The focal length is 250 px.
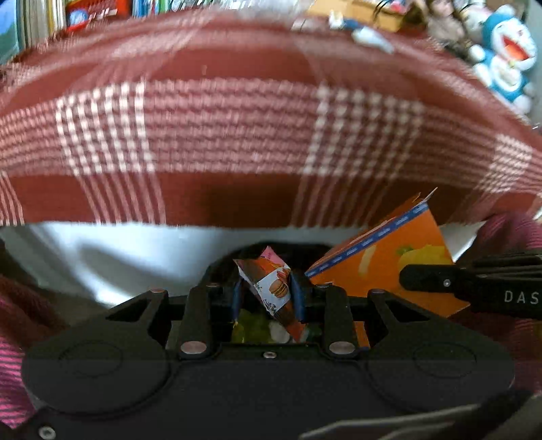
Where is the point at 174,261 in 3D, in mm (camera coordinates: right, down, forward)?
(-170, 85, 425)

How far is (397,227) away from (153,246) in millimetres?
366

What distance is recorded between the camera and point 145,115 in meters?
0.160

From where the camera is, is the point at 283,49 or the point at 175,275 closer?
the point at 283,49

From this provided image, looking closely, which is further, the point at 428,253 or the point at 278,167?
the point at 278,167

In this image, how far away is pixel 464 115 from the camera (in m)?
0.170

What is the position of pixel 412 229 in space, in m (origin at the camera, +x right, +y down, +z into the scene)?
(0.099, 0.011, 0.156)

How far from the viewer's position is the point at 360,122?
6.74 inches

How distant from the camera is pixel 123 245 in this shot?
0.390 m

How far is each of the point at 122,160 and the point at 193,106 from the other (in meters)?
0.079

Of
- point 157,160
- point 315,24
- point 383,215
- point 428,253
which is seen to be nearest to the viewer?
point 428,253

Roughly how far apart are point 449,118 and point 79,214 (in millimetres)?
381

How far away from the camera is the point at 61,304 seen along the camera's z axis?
598mm

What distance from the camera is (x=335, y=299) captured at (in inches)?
3.48

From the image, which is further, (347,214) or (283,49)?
(347,214)

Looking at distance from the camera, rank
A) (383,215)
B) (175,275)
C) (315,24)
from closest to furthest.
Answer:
1. (383,215)
2. (315,24)
3. (175,275)

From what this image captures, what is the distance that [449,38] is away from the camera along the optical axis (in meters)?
0.431

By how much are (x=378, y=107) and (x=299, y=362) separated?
0.572ft

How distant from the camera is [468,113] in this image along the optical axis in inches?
7.02

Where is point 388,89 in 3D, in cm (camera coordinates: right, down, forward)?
(9.2, -9.6, 16.4)

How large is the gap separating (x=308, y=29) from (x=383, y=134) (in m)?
0.225

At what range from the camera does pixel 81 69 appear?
17.4 cm

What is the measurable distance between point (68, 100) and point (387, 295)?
244 mm
